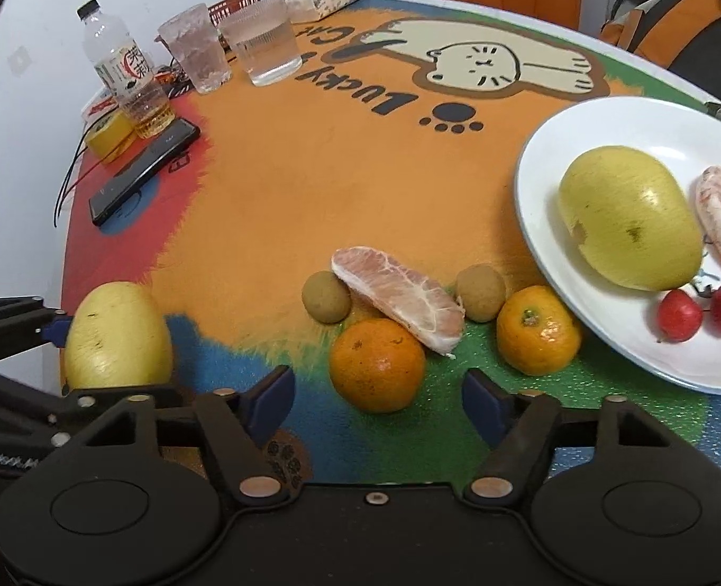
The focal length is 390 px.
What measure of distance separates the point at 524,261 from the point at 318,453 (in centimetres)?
14.8

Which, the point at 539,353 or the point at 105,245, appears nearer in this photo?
the point at 539,353

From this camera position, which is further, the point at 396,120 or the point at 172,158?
the point at 172,158

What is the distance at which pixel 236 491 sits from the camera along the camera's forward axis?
0.055 meters

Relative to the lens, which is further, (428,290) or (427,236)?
(427,236)

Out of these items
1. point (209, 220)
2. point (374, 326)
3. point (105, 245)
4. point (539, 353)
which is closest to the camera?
point (539, 353)

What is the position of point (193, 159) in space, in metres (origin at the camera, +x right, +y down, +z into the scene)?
(-0.180, -0.140, 0.378)

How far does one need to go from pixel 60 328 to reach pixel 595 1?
3.613ft

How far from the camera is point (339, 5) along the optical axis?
0.555 m

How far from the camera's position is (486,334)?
18.9cm

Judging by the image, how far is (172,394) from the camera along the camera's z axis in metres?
0.159

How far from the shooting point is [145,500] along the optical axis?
0.157 ft

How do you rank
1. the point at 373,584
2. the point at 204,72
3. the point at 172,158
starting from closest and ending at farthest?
the point at 373,584 → the point at 172,158 → the point at 204,72

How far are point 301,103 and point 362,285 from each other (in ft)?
0.926

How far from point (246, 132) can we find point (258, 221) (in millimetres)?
150

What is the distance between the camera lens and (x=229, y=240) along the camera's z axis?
284mm

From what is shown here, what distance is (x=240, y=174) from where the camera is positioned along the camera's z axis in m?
0.330

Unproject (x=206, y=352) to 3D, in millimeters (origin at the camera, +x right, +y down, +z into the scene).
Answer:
(-96, 38, 232)

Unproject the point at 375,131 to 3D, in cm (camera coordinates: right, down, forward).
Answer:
(1.2, -13.4, 30.9)

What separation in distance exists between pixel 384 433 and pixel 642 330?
0.441 feet

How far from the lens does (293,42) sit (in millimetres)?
411

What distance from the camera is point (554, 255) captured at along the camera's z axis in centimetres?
16.8

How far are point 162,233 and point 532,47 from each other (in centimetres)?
41.9
